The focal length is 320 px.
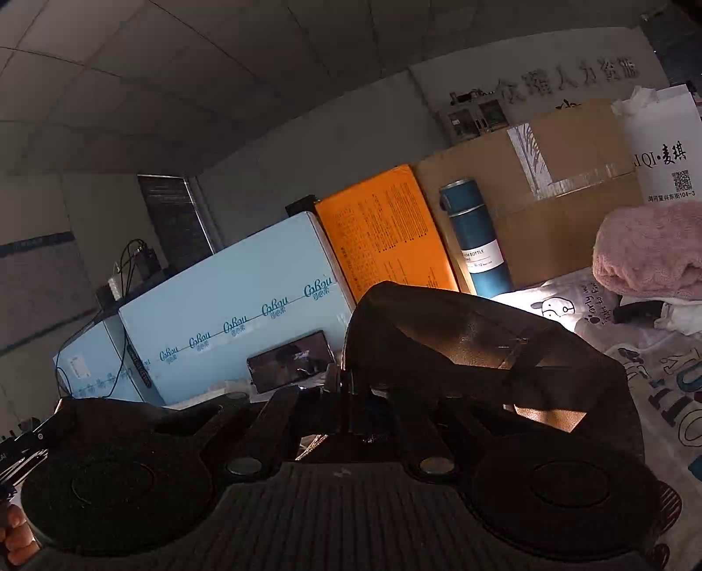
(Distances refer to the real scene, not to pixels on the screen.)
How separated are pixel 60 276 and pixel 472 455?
2.845m

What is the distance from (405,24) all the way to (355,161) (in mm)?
1813

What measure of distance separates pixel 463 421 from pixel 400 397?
2.1 centimetres

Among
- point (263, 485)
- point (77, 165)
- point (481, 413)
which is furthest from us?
point (77, 165)

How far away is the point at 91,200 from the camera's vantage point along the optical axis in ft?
7.690

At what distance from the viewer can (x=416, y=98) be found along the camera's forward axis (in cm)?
343.2

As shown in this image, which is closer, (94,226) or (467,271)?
(467,271)

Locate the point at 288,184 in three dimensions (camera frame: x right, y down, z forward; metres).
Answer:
(-0.640, -1.358, 3.970)

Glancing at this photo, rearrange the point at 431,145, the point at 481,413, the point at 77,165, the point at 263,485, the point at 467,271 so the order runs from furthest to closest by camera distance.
1. the point at 431,145
2. the point at 77,165
3. the point at 467,271
4. the point at 481,413
5. the point at 263,485

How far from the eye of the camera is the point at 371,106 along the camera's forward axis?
356.4 cm

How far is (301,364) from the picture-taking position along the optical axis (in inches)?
22.19

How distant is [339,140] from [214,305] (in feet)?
12.125

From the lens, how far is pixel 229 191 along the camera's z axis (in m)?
4.106

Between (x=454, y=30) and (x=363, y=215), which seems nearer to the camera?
(x=363, y=215)

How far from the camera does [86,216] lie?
2.260 metres

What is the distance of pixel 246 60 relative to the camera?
2108 millimetres

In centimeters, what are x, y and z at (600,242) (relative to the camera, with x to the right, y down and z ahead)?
(28.6, -5.4, 26.9)

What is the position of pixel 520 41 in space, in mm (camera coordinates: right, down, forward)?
(2382, -3276, 2822)

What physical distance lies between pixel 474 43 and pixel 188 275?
432.0cm

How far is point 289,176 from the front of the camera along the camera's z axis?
12.944 feet

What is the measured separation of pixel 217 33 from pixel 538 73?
3804 mm

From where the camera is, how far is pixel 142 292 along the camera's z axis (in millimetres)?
616

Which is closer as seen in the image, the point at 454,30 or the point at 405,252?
the point at 405,252
